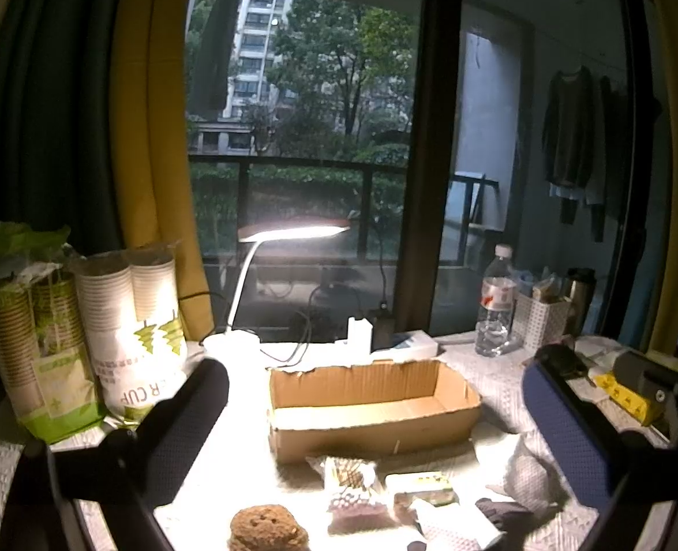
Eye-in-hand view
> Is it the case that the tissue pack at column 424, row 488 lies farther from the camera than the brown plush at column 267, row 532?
yes
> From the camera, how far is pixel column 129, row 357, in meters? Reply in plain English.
The camera sees pixel column 129, row 357 at a depth of 0.372 m.
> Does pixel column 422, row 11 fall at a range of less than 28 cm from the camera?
no
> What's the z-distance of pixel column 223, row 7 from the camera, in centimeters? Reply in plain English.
The camera is separated from pixel column 223, row 7 by 52.8 cm.
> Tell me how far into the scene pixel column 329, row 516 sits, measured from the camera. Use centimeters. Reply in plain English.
In camera coordinates, pixel column 329, row 516 has a depth of 30.3 cm.
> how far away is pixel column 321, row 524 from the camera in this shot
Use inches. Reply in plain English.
Looking through the camera, pixel column 321, row 524 is about 11.5 in away.
